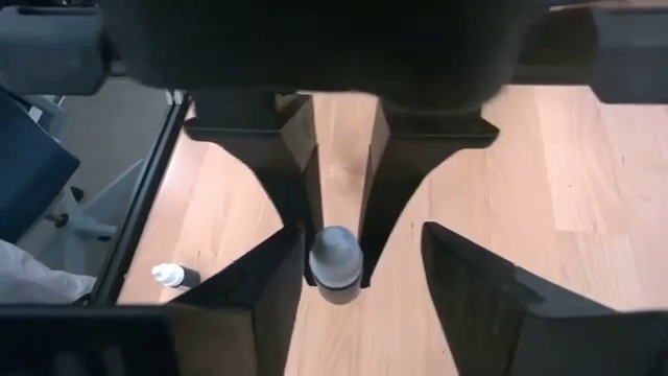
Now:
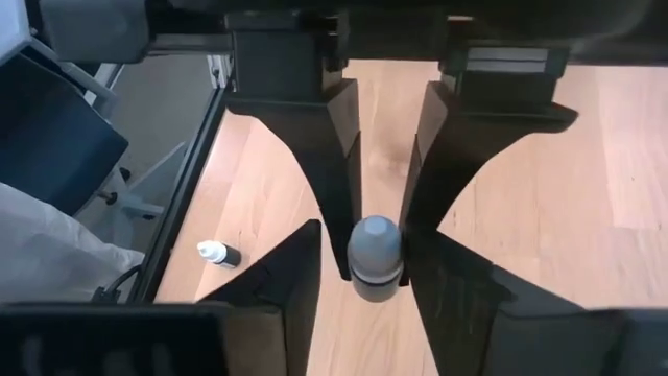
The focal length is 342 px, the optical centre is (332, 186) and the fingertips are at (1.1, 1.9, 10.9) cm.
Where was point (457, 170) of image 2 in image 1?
[403, 183]
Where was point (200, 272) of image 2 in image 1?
[157, 296]
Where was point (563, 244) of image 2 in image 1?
[513, 248]
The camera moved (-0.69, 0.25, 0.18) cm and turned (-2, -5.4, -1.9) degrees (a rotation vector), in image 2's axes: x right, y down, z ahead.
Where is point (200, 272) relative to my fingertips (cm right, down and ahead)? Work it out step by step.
Same point in image 1: (157, 296)
Lens distortion: small
Without the rotation = (157, 296) rotated by (2, 5.4, 1.9) degrees = (194, 274)
Parallax in x = 194 - 200 = -6 px, too small to triangulate
Depth by eye ≈ 32.6 cm
Right of the camera = (x - centre x) · depth / focal length = (200 - 332) · 32.6 / 342 = -12.6 cm
Down from the camera = (y - centre y) · depth / focal length = (272 - 186) · 32.6 / 342 = 8.2 cm
Offset = (right, down, depth) - fingertips = (-12.6, 8.2, 32.6) - (1.1, 1.9, 10.9) = (-13.7, 6.3, 21.7) cm
Would the fingertips close on that exact spot? no
